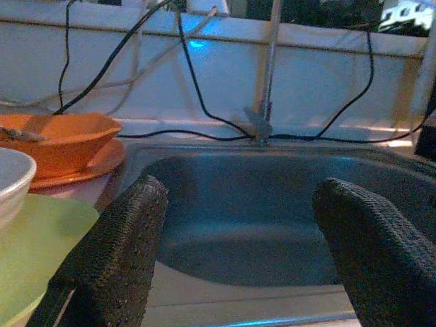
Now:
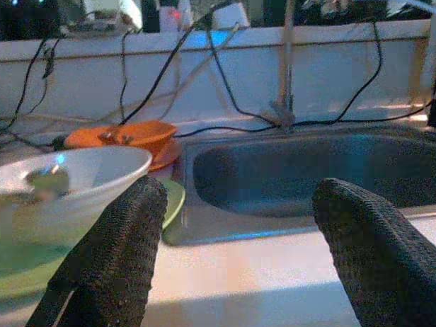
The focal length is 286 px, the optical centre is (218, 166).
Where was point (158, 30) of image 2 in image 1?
[117, 3]
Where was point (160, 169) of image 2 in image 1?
[93, 179]
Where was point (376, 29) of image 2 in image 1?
[370, 40]
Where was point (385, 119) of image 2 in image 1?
[367, 142]
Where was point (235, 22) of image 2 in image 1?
[212, 5]
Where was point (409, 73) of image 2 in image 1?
[397, 94]
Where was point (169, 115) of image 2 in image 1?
[123, 108]
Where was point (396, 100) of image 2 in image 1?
[380, 121]
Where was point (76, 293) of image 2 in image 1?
on the gripper
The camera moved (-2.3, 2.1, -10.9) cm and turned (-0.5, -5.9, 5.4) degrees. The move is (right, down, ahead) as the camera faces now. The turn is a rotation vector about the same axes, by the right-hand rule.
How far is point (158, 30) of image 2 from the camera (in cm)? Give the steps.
Same point in image 1: (117, 3)
Lens distortion: small
Without the rotation = (117, 3) rotated by (0.5, 5.9, -5.4) degrees = (134, 14)
Parallax in x = 134 - 158 = -24 px
Pixels from centre = 134 - 218 = -84 px
Depth = (focal length * move right - pixels from centre * move ahead) / parallax = (286 * (-2.3) - (-84) * (-10.9)) / (-24) = (-657.8 - 915.6) / (-24) = -1573.4 / (-24) = 65.6 cm
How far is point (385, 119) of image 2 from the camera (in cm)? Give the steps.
Same point in image 1: (367, 142)
Lens distortion: small
Without the rotation = (367, 142) rotated by (0.5, 5.9, -5.4) degrees = (404, 122)
Parallax in x = 404 - 385 = 19 px
Pixels from centre = 404 - 218 = 186 px
Depth = (focal length * move right - pixels from centre * move ahead) / parallax = (286 * (-2.3) - 186 * (-10.9)) / 19 = (-657.8 - (-2027.4)) / 19 = 1369.6 / 19 = 72.1 cm
